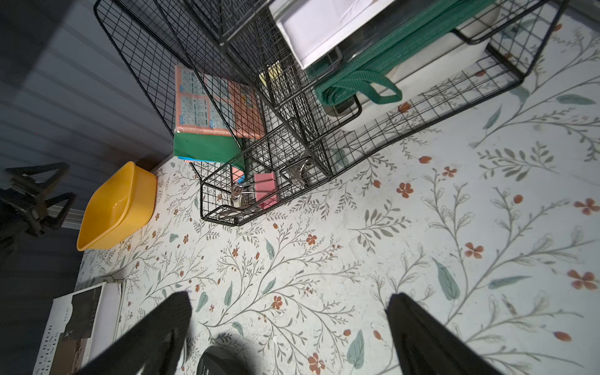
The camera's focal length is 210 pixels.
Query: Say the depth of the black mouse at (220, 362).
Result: around 10.5 inches
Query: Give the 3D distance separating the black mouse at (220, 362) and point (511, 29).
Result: around 19.9 inches
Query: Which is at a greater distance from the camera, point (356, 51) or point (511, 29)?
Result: point (511, 29)
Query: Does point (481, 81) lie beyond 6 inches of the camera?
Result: yes
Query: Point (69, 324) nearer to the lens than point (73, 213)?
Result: yes
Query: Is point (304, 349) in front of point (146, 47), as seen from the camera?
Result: yes
